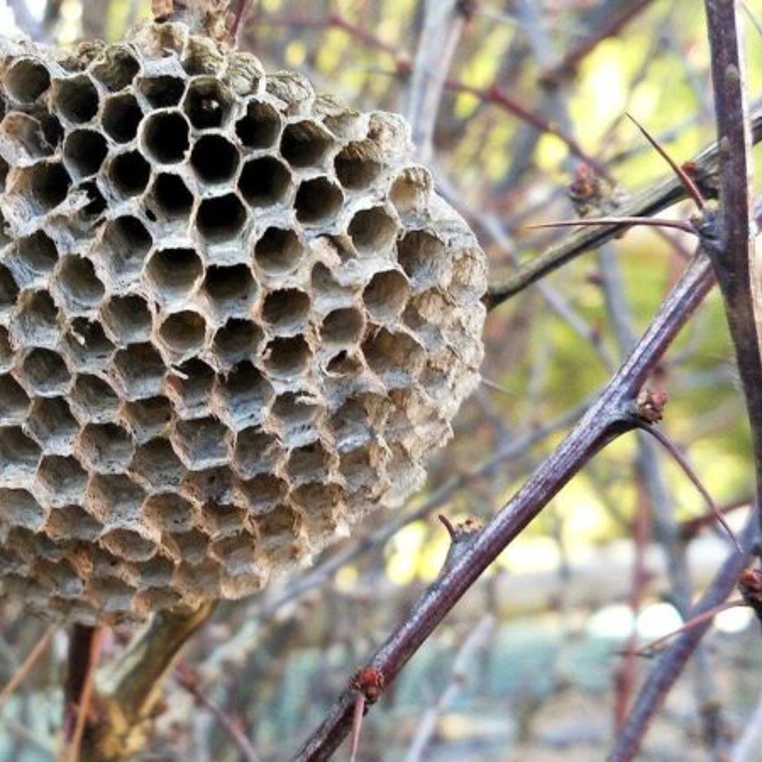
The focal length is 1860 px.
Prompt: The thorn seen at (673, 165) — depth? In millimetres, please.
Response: 200 mm

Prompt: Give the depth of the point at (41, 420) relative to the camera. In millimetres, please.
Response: 227 mm

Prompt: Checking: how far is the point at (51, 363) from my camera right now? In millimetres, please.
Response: 226 mm

